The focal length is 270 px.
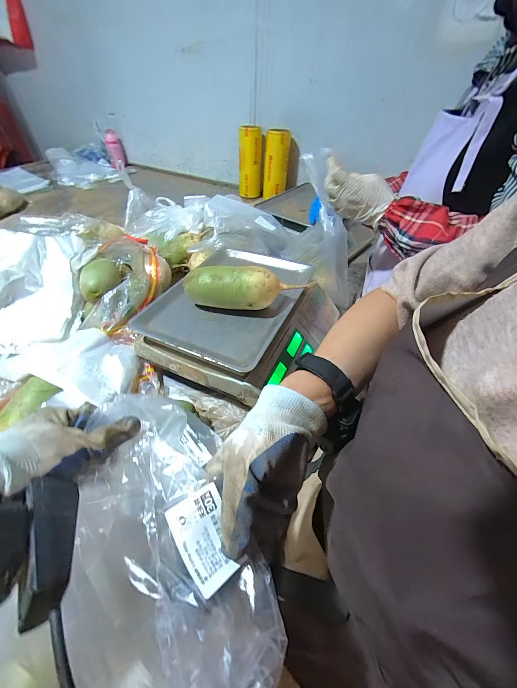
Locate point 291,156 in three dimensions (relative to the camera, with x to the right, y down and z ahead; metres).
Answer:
(0.136, -0.784, 1.116)

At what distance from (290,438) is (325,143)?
1384mm

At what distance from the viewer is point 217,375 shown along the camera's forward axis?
449mm

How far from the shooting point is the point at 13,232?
1.980 ft

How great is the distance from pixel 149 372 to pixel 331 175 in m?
0.497

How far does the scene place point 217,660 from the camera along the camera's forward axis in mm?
164

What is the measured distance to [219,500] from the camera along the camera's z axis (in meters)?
0.215

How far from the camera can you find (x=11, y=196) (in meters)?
1.092

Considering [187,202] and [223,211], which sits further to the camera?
[187,202]

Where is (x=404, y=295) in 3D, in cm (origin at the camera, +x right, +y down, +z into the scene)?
(15.5, -5.3, 29.4)

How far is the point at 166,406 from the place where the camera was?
42.7 centimetres

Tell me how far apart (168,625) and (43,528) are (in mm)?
92

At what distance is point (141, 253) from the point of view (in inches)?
25.46

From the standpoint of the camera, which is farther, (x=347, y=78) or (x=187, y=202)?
(x=347, y=78)

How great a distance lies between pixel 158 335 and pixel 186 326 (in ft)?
0.170

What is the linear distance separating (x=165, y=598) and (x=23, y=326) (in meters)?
0.646

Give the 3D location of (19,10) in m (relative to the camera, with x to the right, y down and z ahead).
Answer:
(-1.308, -1.829, 1.425)

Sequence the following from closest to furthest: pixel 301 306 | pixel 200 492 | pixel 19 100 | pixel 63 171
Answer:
pixel 200 492 → pixel 301 306 → pixel 63 171 → pixel 19 100

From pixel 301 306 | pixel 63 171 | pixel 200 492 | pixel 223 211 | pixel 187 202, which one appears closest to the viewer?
pixel 200 492

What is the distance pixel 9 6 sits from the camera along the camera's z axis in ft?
4.638

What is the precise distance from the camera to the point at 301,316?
55.7 cm

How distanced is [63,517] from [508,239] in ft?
1.197

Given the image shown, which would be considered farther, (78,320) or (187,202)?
(187,202)
